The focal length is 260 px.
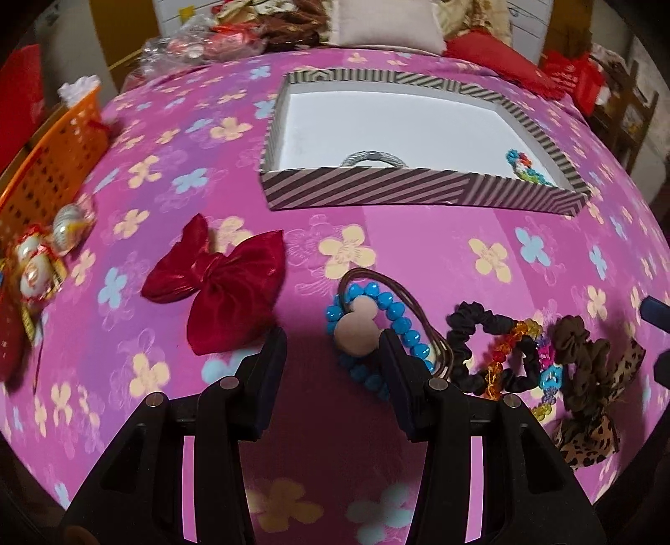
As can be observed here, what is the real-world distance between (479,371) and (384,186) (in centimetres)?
13.5

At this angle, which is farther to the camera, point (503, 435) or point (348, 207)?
point (348, 207)

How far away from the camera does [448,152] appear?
8.72 inches

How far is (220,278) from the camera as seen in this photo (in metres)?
0.137

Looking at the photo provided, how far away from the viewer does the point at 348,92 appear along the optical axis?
28.5cm

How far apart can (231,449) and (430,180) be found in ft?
0.595

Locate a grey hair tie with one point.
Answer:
[372, 156]

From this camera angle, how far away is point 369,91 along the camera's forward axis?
28.5 cm

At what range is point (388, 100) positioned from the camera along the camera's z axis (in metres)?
0.275

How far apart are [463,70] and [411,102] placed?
0.315 meters

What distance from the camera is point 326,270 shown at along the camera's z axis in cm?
16.1

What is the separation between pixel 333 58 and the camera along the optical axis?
1.313 ft

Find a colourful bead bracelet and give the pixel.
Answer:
[525, 165]

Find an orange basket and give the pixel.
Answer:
(50,155)

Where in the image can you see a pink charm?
(368, 325)

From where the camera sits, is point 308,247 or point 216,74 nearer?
point 308,247

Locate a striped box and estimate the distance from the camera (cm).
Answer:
[360,190], 17.1 cm

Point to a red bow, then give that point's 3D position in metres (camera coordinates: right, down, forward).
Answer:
[217, 289], at (-0.063, 0.008, 0.133)

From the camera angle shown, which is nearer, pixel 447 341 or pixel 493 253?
pixel 447 341

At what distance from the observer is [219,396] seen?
6.9 cm

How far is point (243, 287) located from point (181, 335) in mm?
57

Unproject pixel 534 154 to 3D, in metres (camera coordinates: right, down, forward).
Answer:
(0.270, -0.159, 0.235)

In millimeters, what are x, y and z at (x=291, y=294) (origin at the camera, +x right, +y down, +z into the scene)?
(-24, 12, 154)
